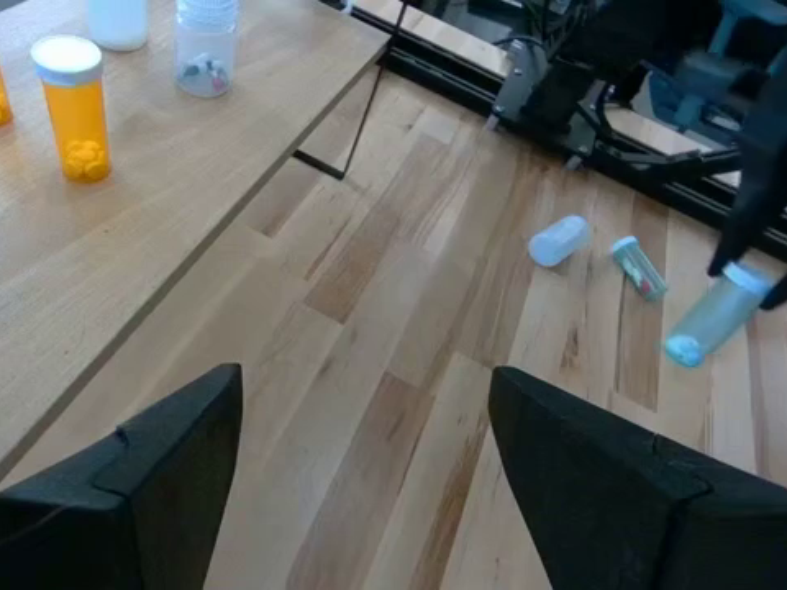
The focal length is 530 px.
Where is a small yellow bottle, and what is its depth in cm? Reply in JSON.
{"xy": [68, 56], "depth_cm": 21.1}
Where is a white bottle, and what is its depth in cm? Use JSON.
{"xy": [563, 238], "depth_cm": 50.0}
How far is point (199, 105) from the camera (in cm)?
30.6
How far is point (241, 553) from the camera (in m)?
0.31
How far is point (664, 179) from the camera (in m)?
0.61
